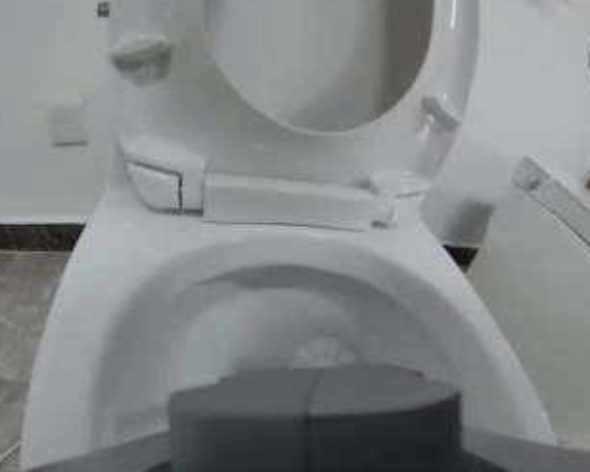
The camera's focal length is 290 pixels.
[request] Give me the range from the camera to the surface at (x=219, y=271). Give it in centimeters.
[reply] 26.5
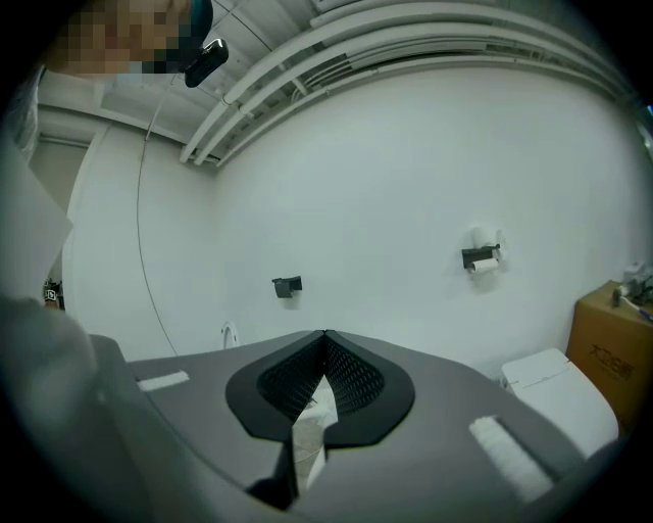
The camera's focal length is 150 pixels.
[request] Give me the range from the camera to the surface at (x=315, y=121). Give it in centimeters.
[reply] 99.7
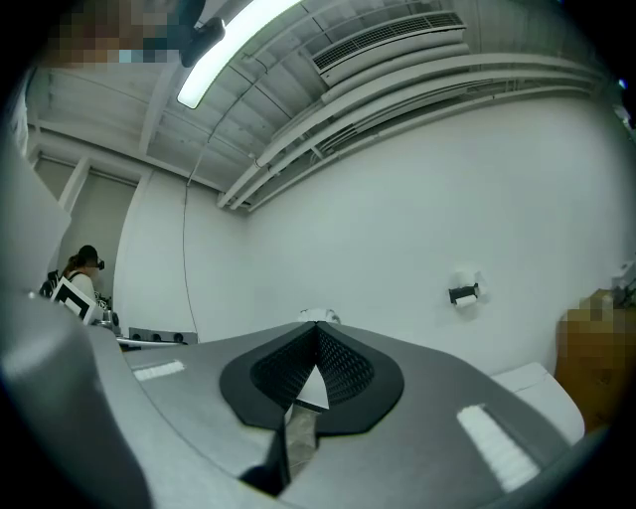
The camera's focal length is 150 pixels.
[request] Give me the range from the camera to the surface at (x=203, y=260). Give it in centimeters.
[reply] 161.4
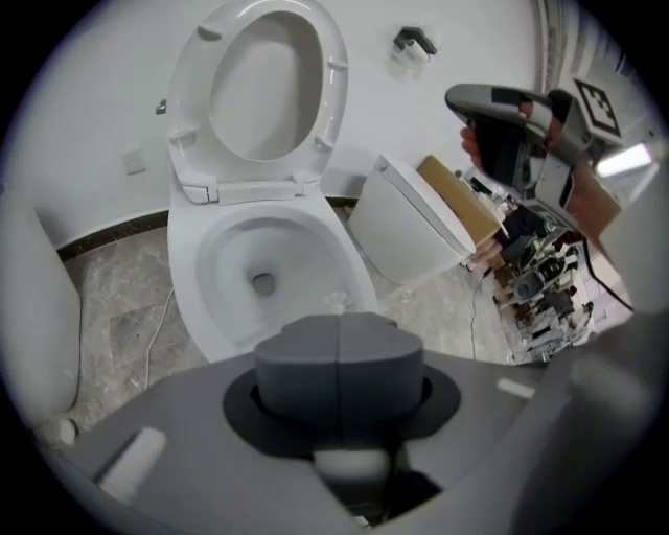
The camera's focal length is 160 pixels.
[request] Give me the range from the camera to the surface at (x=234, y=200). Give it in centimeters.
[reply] 28.3
